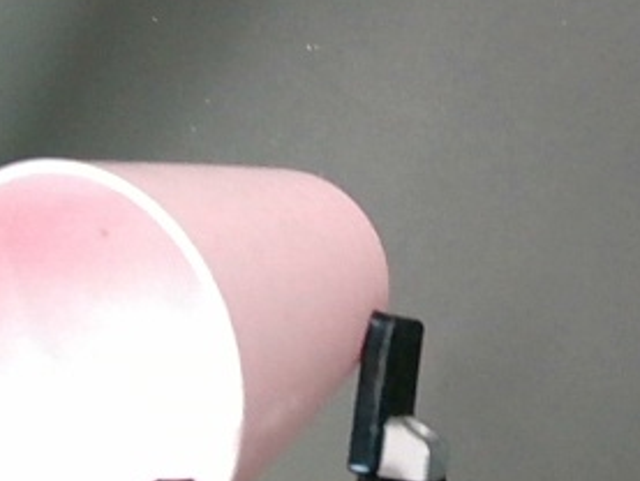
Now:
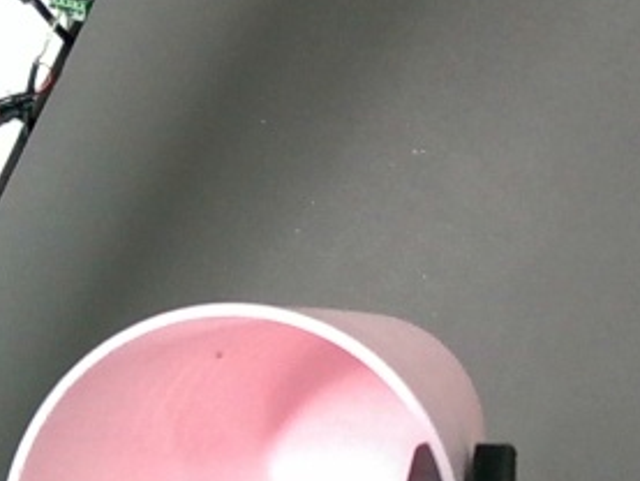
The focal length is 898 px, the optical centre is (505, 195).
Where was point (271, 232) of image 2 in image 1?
[167, 131]
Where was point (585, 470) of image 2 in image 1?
[482, 359]
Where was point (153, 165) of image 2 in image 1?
[43, 64]
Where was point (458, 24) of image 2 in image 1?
out of view
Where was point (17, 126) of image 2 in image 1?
out of view
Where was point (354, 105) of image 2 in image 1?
[246, 0]
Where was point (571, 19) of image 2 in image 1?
out of view
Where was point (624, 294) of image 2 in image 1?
[517, 186]
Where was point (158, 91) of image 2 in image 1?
out of view
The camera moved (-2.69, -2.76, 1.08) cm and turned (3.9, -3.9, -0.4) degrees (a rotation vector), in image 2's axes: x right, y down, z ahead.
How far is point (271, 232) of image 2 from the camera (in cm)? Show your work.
Same point in image 1: (167, 131)
Lens distortion: small
Corrected for the turn = (167, 131) rotated by (-3.9, 3.9, 0.4) degrees = (236, 191)
Shift in y = 191 - 232 = -41 px
Pixels from centre = 191 - 195 = -4 px
Depth = (focal length * move down - pixels from centre * move ahead) / shift = (898 * (-2.76) - (-4) * 1.08) / (-41) = (-2478.48 - (-4.32)) / (-41) = -2474.16 / (-41) = 60.3 cm
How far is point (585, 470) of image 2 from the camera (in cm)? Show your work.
Same point in image 1: (482, 359)
Lens distortion: small
Corrected for the turn = (482, 359) rotated by (-3.9, 3.9, 0.4) degrees = (542, 423)
Shift in y = 423 - 470 = -47 px
Pixels from centre = 423 - 195 = 228 px
Depth = (focal length * move down - pixels from centre * move ahead) / shift = (898 * (-2.76) - 228 * 1.08) / (-47) = (-2478.48 - 246.24) / (-47) = -2724.72 / (-47) = 58.0 cm
